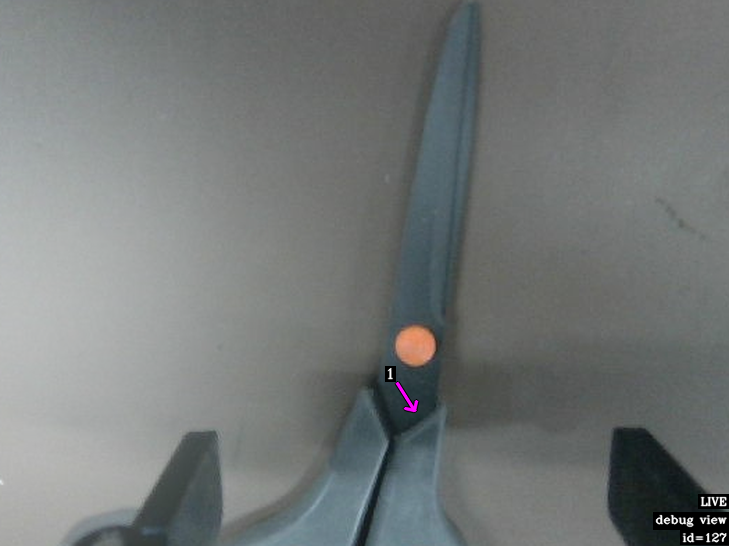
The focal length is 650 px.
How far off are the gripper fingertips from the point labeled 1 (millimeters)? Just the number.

8

